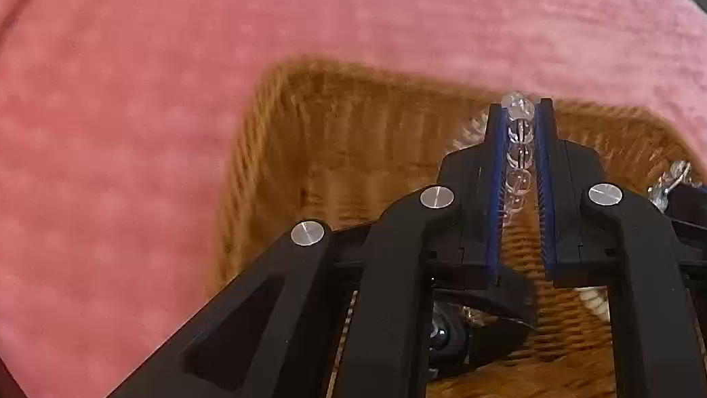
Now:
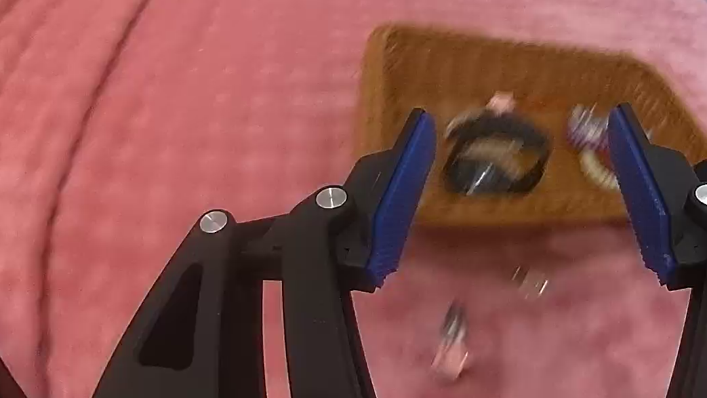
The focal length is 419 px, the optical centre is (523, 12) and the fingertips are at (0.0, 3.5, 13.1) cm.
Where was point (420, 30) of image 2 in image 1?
[344, 69]
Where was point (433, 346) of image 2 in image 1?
out of view
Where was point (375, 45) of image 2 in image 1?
[266, 93]
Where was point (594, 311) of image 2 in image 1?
out of view
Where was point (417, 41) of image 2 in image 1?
[339, 86]
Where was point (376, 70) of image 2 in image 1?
[255, 137]
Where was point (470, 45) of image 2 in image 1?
[418, 94]
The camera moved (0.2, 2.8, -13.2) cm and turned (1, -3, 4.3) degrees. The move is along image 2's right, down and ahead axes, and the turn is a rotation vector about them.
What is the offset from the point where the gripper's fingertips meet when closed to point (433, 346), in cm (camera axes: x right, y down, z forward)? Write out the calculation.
Same point in image 1: out of view, so can't triangulate
Depth ≈ 17.5 cm
Right of the camera ≈ -5.0 cm
Down from the camera ≈ 18.7 cm
From the fingertips = (right, down, depth) − fingertips = (-5.0, 18.7, 17.5) − (0.0, 3.5, 13.1) = (-5.0, 15.2, 4.4) cm
Is that point where the fingertips would close? no
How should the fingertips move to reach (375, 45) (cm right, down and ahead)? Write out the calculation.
Same point in image 1: (266, 93)
Lens distortion: too large to triangulate
Depth ≈ 31.0 cm
Right of the camera ≈ -11.4 cm
Down from the camera ≈ 2.5 cm
From the fingertips = (right, down, depth) − fingertips = (-11.4, 2.5, 31.0) − (0.0, 3.5, 13.1) = (-11.4, -1.0, 17.9) cm
Is that point where the fingertips would close? no
